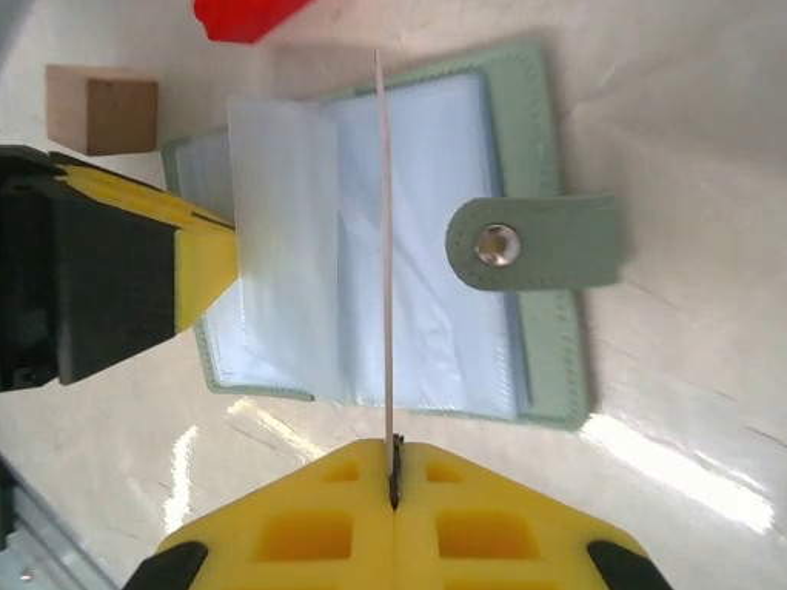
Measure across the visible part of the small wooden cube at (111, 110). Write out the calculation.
Actual size ≈ 4.1 cm
Opposite edges: (46, 110), (157, 110)
Size in the image = 157 − 46 = 111 px
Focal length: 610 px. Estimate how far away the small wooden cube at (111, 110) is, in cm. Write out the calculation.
Depth = focal length × actual size / size in the image = 610 × 4.1 / 111 = 22.5 cm
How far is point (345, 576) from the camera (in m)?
0.057
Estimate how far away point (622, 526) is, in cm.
16.7
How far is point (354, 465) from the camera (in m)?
0.081
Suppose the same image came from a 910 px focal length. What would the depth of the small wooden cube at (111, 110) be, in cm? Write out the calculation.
Depth = focal length × actual size / size in the image = 910 × 4.1 / 111 = 33.6 cm
